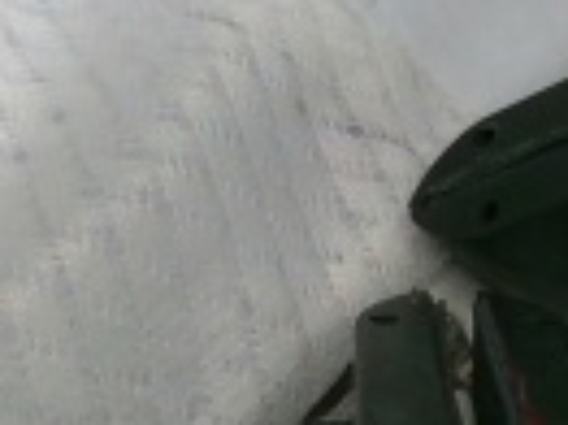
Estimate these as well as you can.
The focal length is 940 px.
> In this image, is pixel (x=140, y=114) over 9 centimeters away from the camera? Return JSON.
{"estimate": true}
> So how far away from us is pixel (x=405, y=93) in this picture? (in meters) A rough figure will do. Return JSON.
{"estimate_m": 0.13}
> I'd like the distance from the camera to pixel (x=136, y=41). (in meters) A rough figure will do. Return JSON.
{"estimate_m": 0.13}
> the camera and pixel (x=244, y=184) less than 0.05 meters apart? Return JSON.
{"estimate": false}
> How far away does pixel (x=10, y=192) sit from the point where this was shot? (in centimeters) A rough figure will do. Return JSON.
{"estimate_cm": 12}
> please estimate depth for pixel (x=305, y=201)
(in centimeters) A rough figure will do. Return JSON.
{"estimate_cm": 12}
